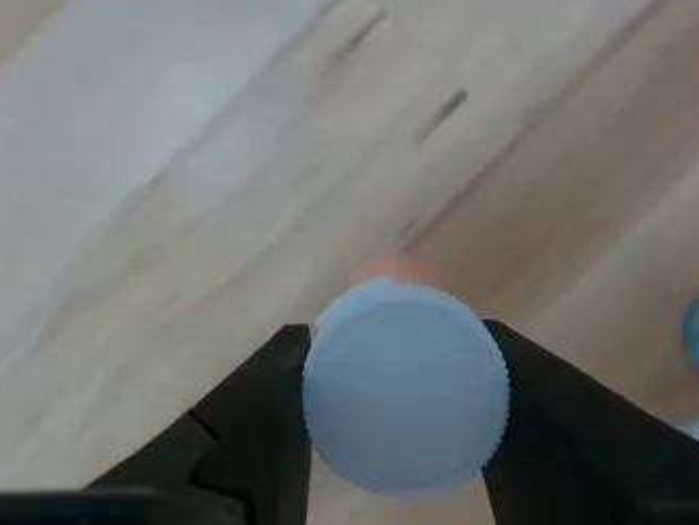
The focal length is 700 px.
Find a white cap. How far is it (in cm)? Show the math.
Position in the image: (406, 386)
Edge pixels: (386, 491), (427, 285)
Span in the image = sqrt((427 - 386)**2 + (491 - 285)**2) = 210 px
True span ~ 2.5 cm
Distance = focal length * true span / span in the image = 700 * 2.5 / 210 = 8.3 cm
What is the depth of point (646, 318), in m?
0.165
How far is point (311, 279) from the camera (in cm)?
16.7
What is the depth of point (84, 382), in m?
0.170
